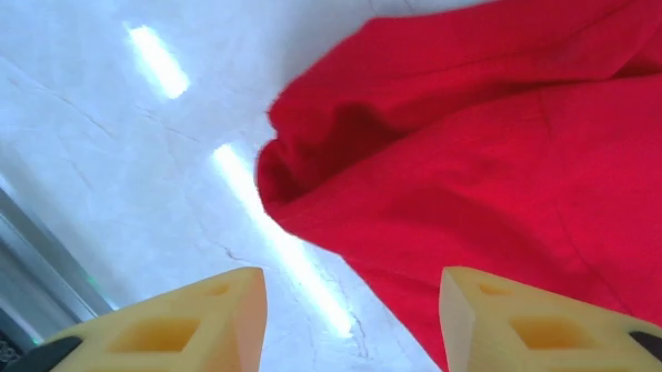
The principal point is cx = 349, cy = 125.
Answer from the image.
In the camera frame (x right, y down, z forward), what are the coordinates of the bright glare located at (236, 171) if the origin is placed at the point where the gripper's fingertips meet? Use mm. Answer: (-42, -18, 67)
